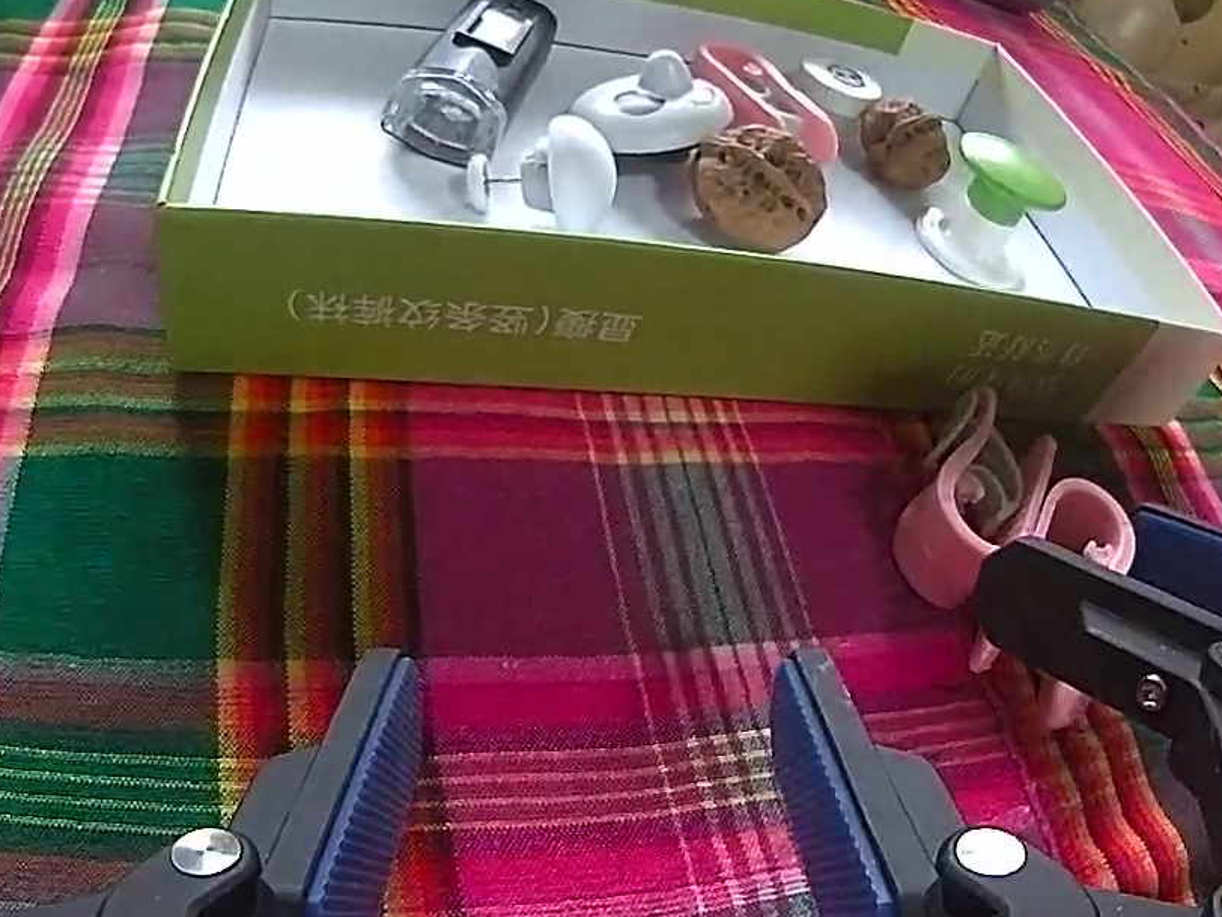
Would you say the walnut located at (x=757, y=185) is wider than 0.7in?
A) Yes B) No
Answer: A) Yes
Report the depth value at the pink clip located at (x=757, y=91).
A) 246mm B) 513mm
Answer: A) 246mm
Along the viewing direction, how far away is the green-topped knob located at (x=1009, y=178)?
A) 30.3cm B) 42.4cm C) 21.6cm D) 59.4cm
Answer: C) 21.6cm
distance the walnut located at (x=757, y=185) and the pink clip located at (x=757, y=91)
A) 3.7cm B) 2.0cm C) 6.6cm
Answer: C) 6.6cm
